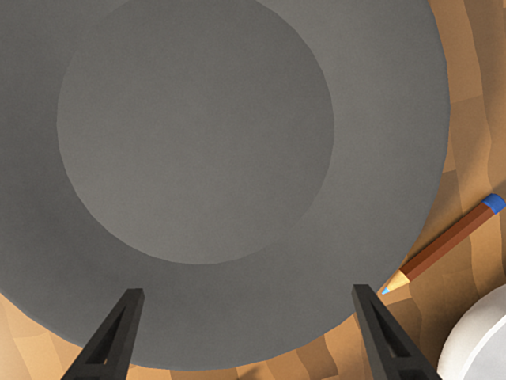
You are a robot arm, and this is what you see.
Q: If you want to line up with the pencil, is it a left or a right move?
1. left
2. right
A: 2
Q: how far do the fingers have to go forward to get to the plate near x=214, y=165
1. 4.6 cm
2. 9.8 cm
A: 2
Q: Am I closer to the surface at x=105, y=74 or to the surface at x=490, y=43?
1. the surface at x=105, y=74
2. the surface at x=490, y=43
A: 1
Q: What is the depth gap between the gripper fingertips and the pencil, along the approach direction only?
1. 8.1 cm
2. 5.8 cm
A: 1
Q: Give me the side offset to the plate near x=214, y=165, measured from the fingertips.
A: 1.7 cm to the left
Q: Is the surface at x=13, y=125 still farther away than 20 cm along the line the tool tip is pointing?
1. No
2. Yes
A: 1
